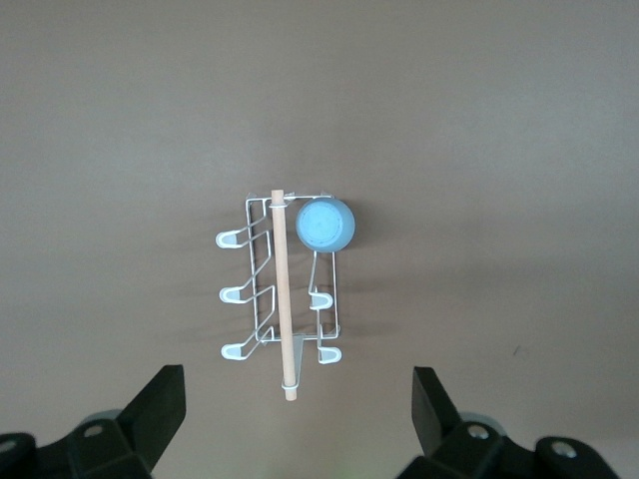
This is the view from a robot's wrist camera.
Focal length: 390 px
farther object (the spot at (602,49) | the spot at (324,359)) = spot at (602,49)
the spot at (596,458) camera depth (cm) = 9.5
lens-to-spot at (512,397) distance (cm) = 64.9
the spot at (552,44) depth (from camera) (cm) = 56.4
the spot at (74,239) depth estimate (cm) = 60.7
